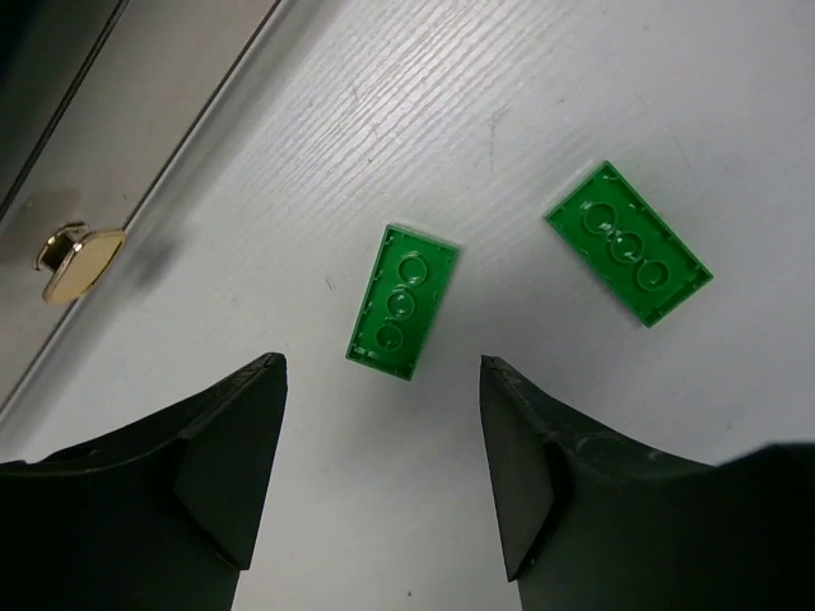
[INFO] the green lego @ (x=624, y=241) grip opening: 3.2 centimetres
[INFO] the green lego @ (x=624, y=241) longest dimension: 6.2 centimetres
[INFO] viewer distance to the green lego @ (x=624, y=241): 20.2 centimetres
